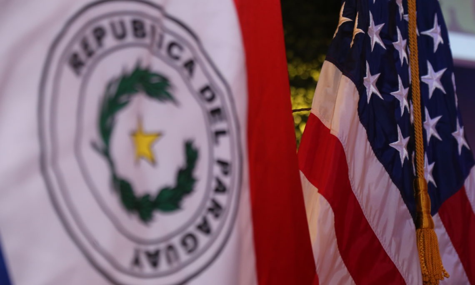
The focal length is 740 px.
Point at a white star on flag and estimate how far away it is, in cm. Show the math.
Pixel: (371, 83)
Endpoints: (367, 61), (369, 102)
Apparent size = sqrt((369 - 367)^2 + (102 - 61)^2) = 41 px
Actual size: about 5.2 cm
Depth = focal length * actual size / apparent size = 740 * 5.2 / 41 = 93.9 cm
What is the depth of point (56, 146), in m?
0.50
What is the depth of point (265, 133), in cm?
65.5
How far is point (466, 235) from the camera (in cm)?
104.6
